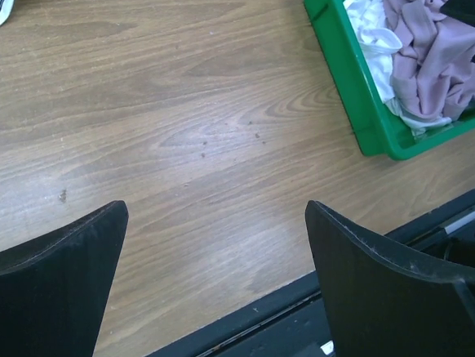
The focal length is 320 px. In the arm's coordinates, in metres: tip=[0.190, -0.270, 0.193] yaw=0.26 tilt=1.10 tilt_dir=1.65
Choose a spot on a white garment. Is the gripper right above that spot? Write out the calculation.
White garment: pixel (378, 41)
Where the gripper would land: (160, 221)
Offset right in the picture ≈ 0.257 m
Offset up in the picture ≈ 0.226 m
Picture right, in the arm's axes = (cos(yaw), sin(yaw)) = (cos(0.26), sin(0.26)) = (0.966, 0.257)
Picture up, in the arm's axes = (-sin(yaw), cos(yaw)) = (-0.257, 0.966)
Move = offset right · picture right + offset up · picture up = 0.257 · (0.966, 0.257) + 0.226 · (-0.257, 0.966) = (0.190, 0.284) m
Target = tip + move = (0.190, -0.270) + (0.190, 0.284) = (0.380, 0.014) m
Length of the move = √(0.190² + 0.284²) = 0.342 m
Lined up (within 0.02 m)? 0.342 ≥ 0.02, so no
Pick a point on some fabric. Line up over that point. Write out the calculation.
Fabric: pixel (436, 79)
Where the gripper would land: (160, 221)
Offset right in the picture ≈ 0.353 m
Offset up in the picture ≈ 0.190 m
Picture right, in the arm's axes = (cos(yaw), sin(yaw)) = (cos(0.26), sin(0.26)) = (0.966, 0.257)
Picture up, in the arm's axes = (-sin(yaw), cos(yaw)) = (-0.257, 0.966)
Move = offset right · picture right + offset up · picture up = 0.353 · (0.966, 0.257) + 0.190 · (-0.257, 0.966) = (0.292, 0.274) m
Target = tip + move = (0.190, -0.270) + (0.292, 0.274) = (0.482, 0.004) m
Length of the move = √(0.292² + 0.274²) = 0.400 m
Lined up to begin with (within 0.02 m)? 0.400 ≥ 0.02, so no
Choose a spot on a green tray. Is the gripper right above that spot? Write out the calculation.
Green tray: pixel (382, 133)
Where the gripper would land: (160, 221)
Offset right in the picture ≈ 0.226 m
Offset up in the picture ≈ 0.094 m
Picture right, in the arm's axes = (cos(yaw), sin(yaw)) = (cos(0.26), sin(0.26)) = (0.966, 0.257)
Picture up, in the arm's axes = (-sin(yaw), cos(yaw)) = (-0.257, 0.966)
Move = offset right · picture right + offset up · picture up = 0.226 · (0.966, 0.257) + 0.094 · (-0.257, 0.966) = (0.194, 0.149) m
Target = tip + move = (0.190, -0.270) + (0.194, 0.149) = (0.384, -0.121) m
Length of the move = √(0.194² + 0.149²) = 0.245 m
Lined up (within 0.02 m)? 0.245 ≥ 0.02, so no
